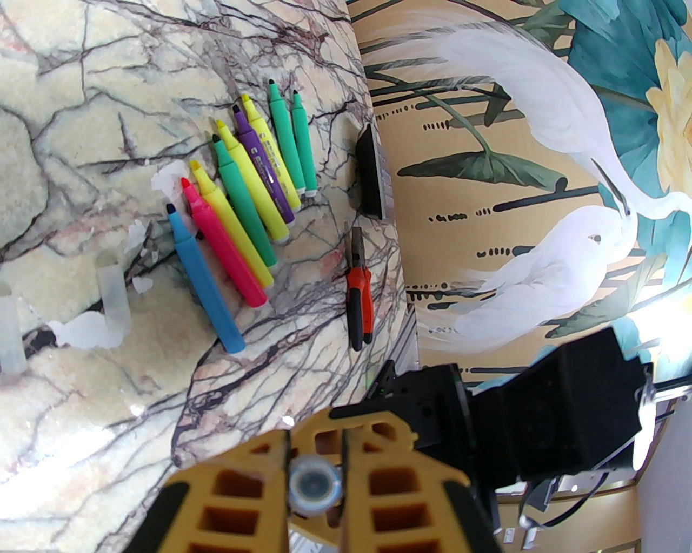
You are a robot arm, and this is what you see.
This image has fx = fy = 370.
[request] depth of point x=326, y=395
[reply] About 15.7 in.
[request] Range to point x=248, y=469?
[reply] 2.7 in from the camera.
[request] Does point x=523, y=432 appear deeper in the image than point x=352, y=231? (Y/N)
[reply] N
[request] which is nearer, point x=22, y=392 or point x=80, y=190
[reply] That would be point x=22, y=392.
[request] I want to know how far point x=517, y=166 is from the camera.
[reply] That's 23.8 in.
